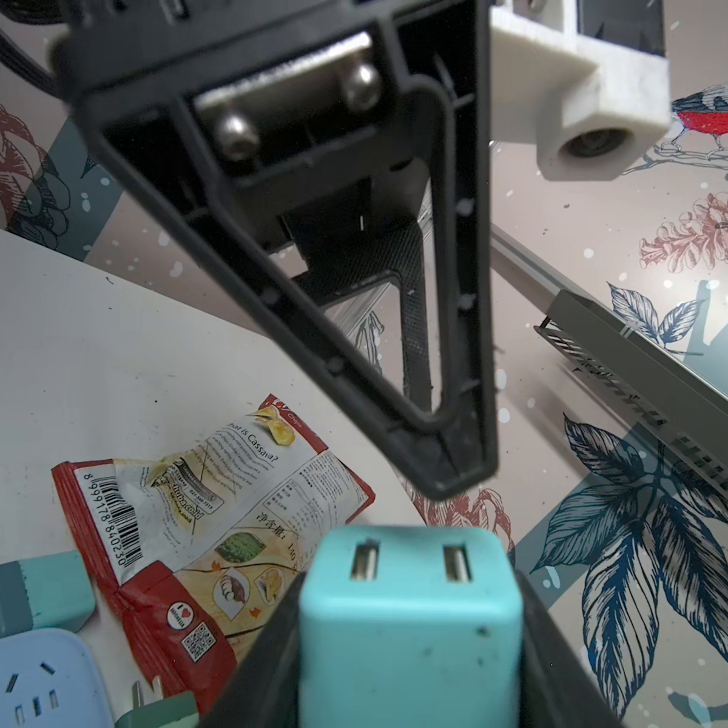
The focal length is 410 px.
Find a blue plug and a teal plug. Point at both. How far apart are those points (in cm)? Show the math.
Blue plug: pixel (409, 602), depth ≈ 7.1 cm
Teal plug: pixel (25, 595), depth ≈ 22.3 cm
Difference across the image ≈ 22.5 cm
Depth difference = 22.3 - 7.1 = 15.2 cm
Total distance = √(difference across the image² + depth difference²) = √(22.5² + 15.2²) = 27.2 cm
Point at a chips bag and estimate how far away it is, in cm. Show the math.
Location: (199, 529)
Edges: (111, 608), (298, 417)
Span in pixels = √((298 - 111)² + (608 - 417)²) = 267 px
Physical span ≈ 22.6 cm
Distance = focal length × physical span / span in pixels = 410 × 22.6 / 267 = 34.7 cm
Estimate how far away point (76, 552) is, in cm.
25.7
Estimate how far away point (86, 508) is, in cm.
27.4
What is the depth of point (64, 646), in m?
0.216
